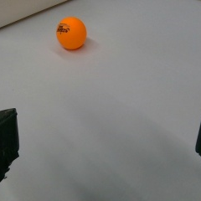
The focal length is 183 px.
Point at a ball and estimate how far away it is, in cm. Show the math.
Location: (71, 32)
Endpoints: (71, 17), (71, 49)
Span in the image = 49 − 17 = 32 px
Real span ≈ 4.0 cm
Depth = focal length × real span ÷ span in the image = 183 × 4.0 ÷ 32 = 22.9 cm
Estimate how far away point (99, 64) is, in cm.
22.6
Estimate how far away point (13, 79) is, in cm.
21.6
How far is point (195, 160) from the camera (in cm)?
14.3
